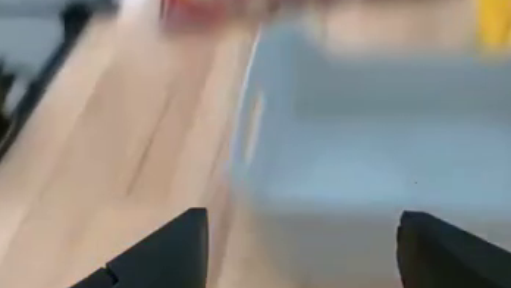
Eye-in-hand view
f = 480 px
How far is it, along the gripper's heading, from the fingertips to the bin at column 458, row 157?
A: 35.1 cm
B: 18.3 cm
B
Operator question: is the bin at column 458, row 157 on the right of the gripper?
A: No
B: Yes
B
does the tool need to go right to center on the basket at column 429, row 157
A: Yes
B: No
A
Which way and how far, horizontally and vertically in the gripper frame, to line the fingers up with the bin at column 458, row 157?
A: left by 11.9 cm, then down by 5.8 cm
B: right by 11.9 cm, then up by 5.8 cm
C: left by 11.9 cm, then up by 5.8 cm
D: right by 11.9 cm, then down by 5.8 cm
D
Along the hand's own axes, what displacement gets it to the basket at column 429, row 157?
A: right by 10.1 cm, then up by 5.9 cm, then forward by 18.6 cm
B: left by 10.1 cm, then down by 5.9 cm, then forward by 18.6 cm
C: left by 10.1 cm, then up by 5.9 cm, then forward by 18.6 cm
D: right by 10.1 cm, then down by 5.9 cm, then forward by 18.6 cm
D
